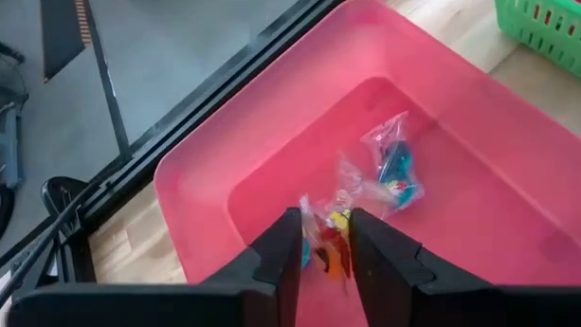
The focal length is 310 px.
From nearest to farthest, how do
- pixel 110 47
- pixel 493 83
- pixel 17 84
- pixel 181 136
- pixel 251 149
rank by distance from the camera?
1. pixel 493 83
2. pixel 251 149
3. pixel 181 136
4. pixel 110 47
5. pixel 17 84

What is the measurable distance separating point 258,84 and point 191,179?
8.5 centimetres

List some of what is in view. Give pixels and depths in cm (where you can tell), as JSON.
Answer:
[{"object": "clear-wrapped sweet", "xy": [329, 242]}, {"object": "pink bin", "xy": [219, 154], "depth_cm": 23.0}]

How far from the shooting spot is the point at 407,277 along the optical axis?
0.200ft

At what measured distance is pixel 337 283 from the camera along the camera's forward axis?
7.82 inches

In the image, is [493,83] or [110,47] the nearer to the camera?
[493,83]

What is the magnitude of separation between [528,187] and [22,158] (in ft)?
9.169

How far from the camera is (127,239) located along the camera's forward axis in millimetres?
289

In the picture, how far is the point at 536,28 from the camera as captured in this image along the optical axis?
0.177 m

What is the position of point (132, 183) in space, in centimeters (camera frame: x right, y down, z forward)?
(-15.2, 1.9, 29.6)

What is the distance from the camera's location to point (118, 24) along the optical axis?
87.93 inches

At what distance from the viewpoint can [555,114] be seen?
18.0 centimetres

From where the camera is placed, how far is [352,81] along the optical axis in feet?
0.796

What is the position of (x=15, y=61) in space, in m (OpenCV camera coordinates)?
(-2.339, -0.871, 2.653)

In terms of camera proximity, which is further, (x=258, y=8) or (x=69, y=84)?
(x=69, y=84)

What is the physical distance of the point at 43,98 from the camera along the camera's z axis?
2.318 m

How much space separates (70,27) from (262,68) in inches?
119.22

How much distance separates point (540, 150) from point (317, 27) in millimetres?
138
